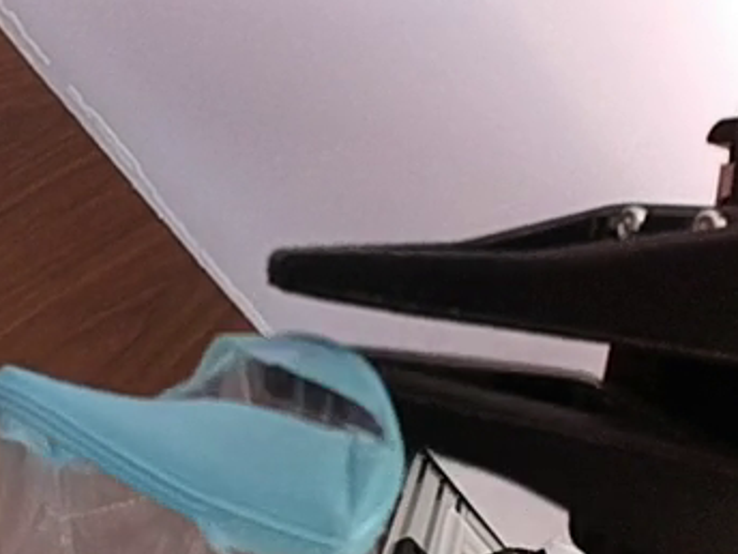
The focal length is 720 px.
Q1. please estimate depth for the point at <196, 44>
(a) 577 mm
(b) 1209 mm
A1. (a) 577 mm

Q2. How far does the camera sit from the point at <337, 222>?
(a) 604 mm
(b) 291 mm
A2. (a) 604 mm

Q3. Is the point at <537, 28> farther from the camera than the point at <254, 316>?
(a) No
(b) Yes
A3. (a) No

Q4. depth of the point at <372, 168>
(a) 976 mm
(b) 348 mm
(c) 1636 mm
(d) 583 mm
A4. (d) 583 mm

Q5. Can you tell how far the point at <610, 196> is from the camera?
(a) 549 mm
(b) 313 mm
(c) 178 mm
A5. (a) 549 mm

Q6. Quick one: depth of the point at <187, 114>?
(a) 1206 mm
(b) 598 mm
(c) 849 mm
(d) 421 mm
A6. (b) 598 mm

